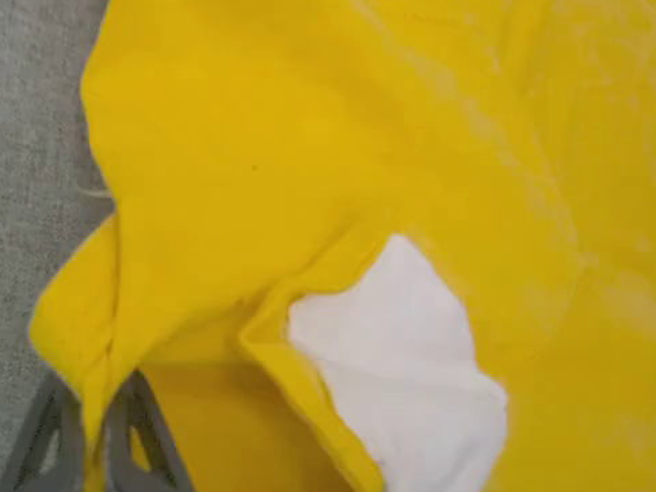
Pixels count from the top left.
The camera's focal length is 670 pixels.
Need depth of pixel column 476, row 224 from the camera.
0.181 meters
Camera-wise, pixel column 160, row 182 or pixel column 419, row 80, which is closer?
pixel column 160, row 182
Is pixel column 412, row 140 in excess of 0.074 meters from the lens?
yep
